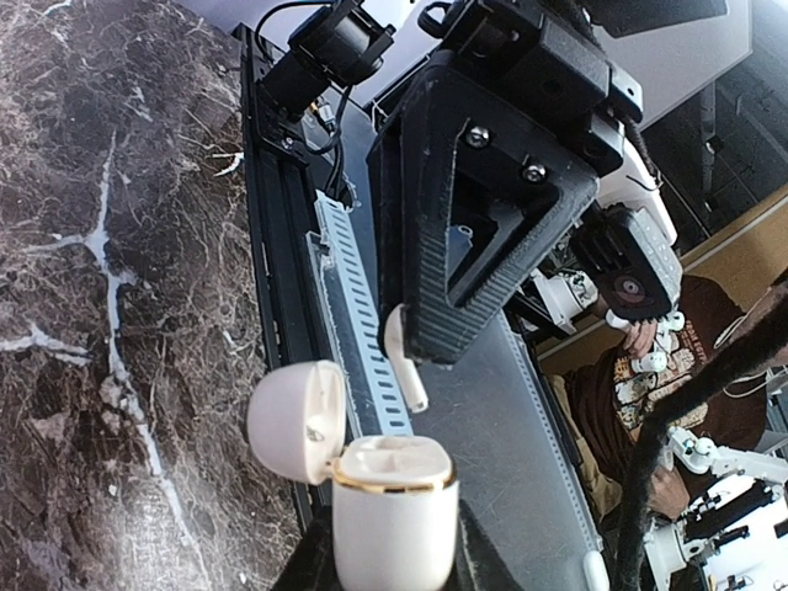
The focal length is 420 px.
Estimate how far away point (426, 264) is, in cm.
11.1
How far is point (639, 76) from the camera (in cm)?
104.9
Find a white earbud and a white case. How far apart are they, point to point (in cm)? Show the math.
White earbud: pixel (403, 362), depth ≈ 11.7 cm
White case: pixel (394, 523), depth ≈ 5.9 cm
Difference across the image ≈ 1.7 cm
Depth difference = 11.7 - 5.9 = 5.8 cm
Total distance = √(difference across the image² + depth difference²) = √(1.7² + 5.8²) = 6.0 cm
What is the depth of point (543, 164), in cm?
11.7
